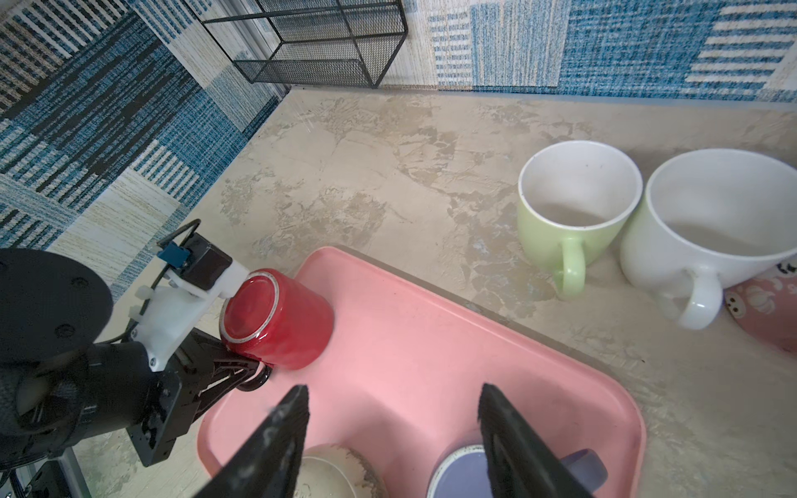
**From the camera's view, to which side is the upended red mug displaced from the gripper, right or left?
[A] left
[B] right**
A

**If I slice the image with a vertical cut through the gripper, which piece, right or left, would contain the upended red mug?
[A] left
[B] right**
A

